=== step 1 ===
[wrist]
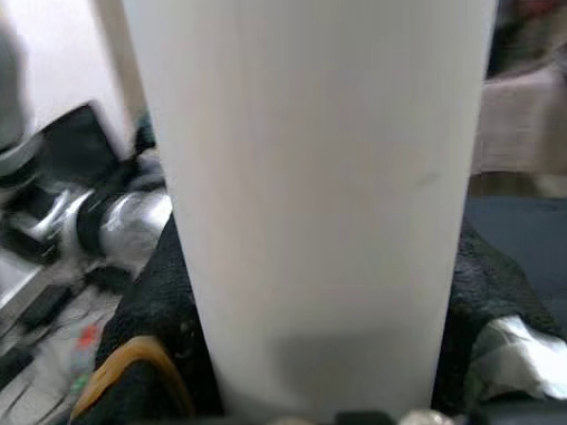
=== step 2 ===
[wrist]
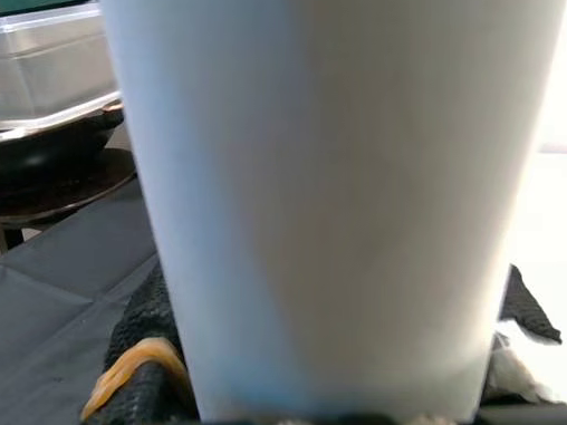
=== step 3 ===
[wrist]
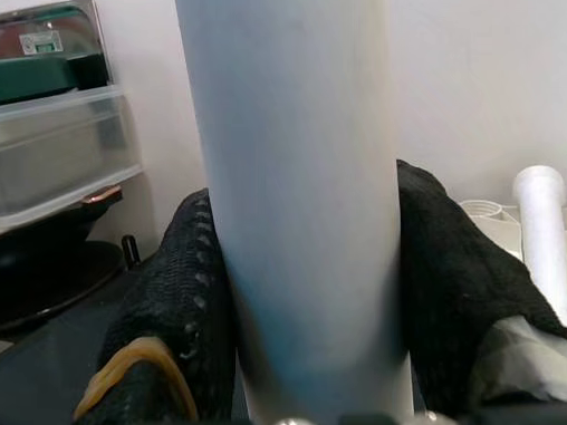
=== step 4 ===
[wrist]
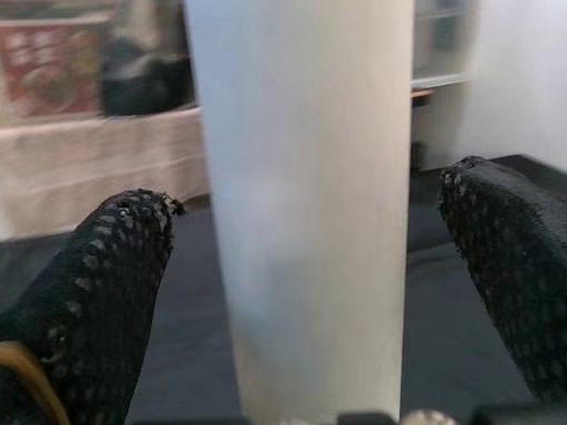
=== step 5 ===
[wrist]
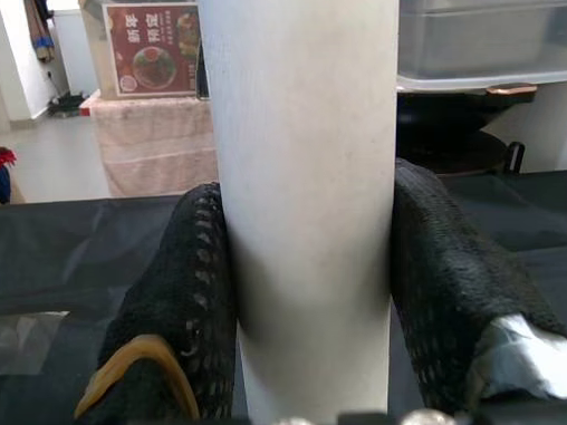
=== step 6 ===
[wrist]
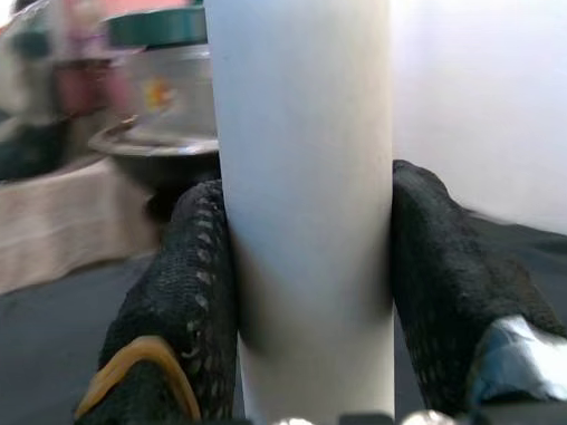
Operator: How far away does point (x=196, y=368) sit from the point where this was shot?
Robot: 5.9 centimetres.
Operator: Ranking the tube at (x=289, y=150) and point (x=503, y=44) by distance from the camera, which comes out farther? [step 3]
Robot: Point (x=503, y=44).
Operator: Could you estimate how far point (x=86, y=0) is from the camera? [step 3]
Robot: 68.2 centimetres.
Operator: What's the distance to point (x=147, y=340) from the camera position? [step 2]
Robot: 7.4 centimetres.
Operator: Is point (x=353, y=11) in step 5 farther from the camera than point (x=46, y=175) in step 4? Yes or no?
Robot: No.
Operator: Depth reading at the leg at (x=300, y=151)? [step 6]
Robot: 7.0 centimetres.
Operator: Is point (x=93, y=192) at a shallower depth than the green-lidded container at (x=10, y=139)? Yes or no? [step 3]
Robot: No.
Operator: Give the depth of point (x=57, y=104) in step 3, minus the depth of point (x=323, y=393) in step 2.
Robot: 53.1 centimetres.
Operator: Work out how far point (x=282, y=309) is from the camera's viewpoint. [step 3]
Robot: 7.0 centimetres.
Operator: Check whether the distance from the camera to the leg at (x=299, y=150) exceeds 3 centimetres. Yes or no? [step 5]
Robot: Yes.
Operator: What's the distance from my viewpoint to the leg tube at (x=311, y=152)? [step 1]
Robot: 5.1 centimetres.
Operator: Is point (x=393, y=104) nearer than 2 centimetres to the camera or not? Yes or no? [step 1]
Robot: No.
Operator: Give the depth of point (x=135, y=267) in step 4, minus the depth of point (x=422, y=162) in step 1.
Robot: 2.6 centimetres.
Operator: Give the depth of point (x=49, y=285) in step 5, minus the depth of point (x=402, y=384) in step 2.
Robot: 35.4 centimetres.
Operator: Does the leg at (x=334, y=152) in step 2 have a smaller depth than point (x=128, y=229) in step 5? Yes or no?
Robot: Yes.
